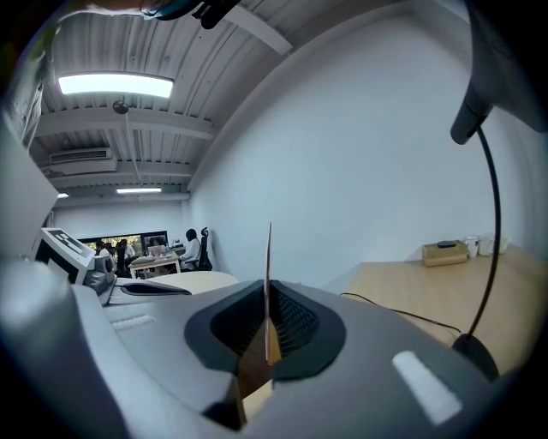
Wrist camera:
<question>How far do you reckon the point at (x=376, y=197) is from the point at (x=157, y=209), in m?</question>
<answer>~5.05 meters</answer>
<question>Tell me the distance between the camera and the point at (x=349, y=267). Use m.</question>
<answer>~0.75 meters</answer>
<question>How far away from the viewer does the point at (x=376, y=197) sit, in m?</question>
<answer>~0.62 meters</answer>
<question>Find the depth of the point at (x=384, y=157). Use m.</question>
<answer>~0.55 meters</answer>
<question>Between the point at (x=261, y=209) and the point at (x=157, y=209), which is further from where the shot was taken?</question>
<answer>the point at (x=157, y=209)</answer>
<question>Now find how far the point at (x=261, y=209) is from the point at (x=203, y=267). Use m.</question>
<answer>~1.71 meters</answer>
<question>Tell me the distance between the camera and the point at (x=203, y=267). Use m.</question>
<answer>~2.11 meters</answer>
